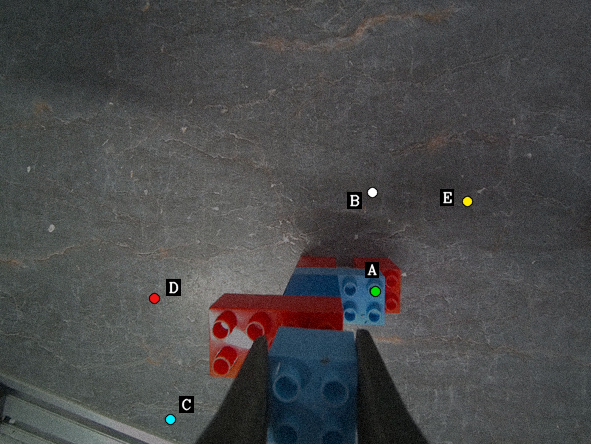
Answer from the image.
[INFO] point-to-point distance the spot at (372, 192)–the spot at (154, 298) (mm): 232
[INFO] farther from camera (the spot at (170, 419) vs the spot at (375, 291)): spot at (170, 419)
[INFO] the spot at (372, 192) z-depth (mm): 222
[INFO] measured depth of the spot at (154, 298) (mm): 254
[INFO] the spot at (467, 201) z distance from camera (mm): 213
